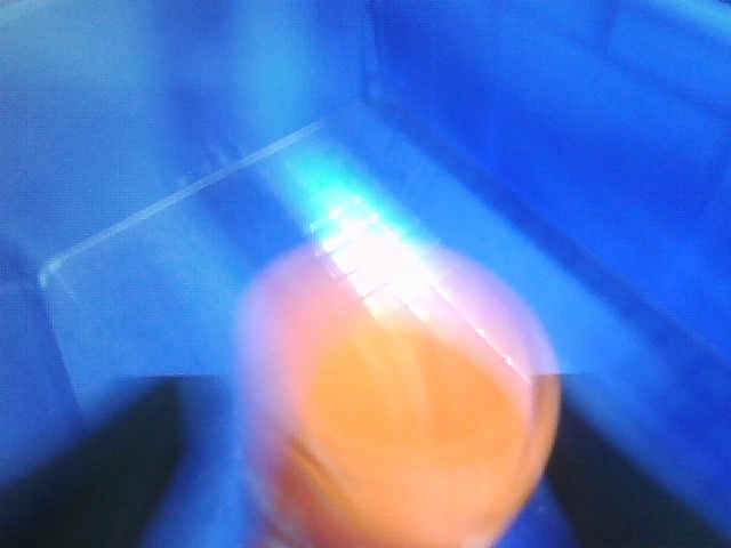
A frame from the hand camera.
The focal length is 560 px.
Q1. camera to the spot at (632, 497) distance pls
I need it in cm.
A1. About 7.8 centimetres from the camera.

